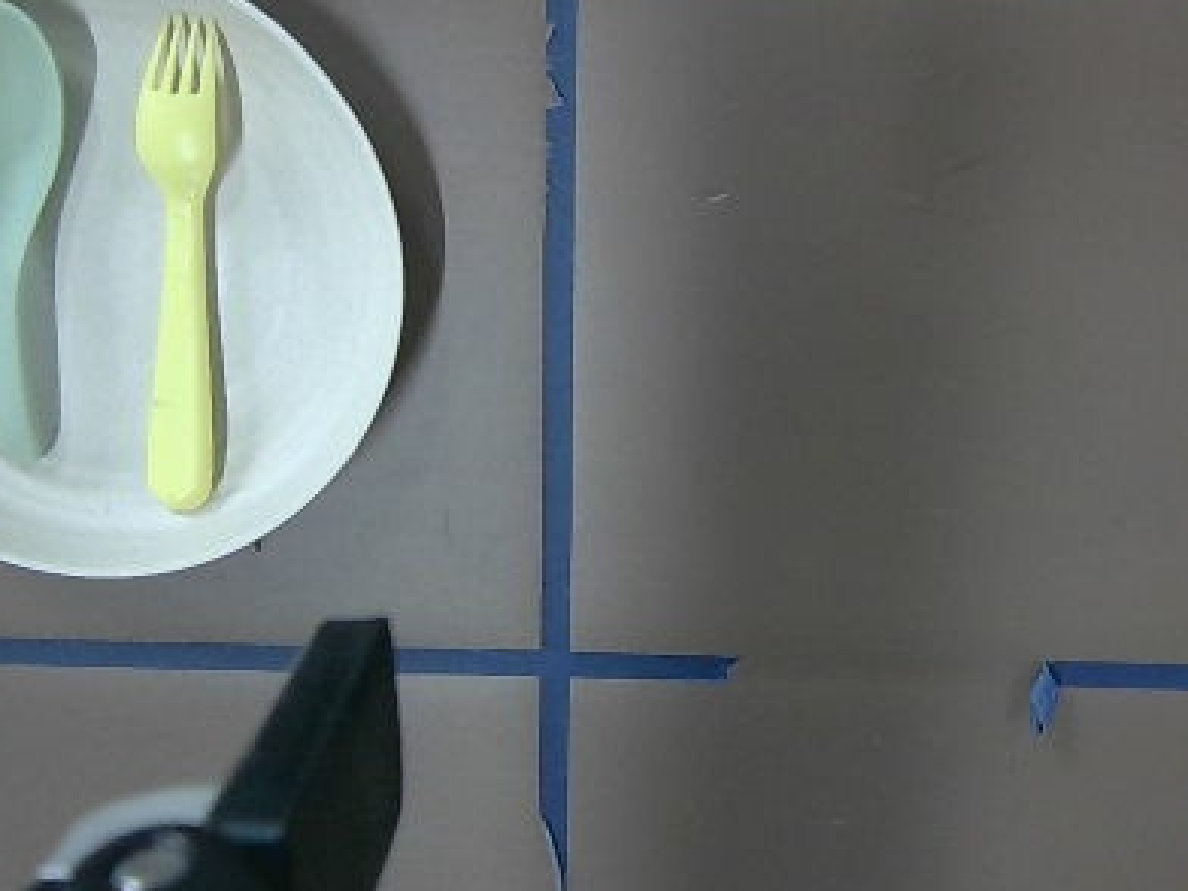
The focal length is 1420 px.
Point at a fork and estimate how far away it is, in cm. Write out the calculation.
Position in the image: (183, 71)
Endpoints: (174, 507), (181, 16)
Span in pixels = sqrt((181 - 174)^2 + (507 - 16)^2) = 491 px
Physical span: about 15.5 cm
Depth = focal length * physical span / span in pixels = 1420 * 15.5 / 491 = 44.8 cm
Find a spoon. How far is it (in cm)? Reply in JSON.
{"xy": [7, 89], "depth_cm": 42.7}
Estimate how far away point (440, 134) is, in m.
0.449
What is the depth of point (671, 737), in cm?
49.6
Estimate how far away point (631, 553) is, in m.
0.481
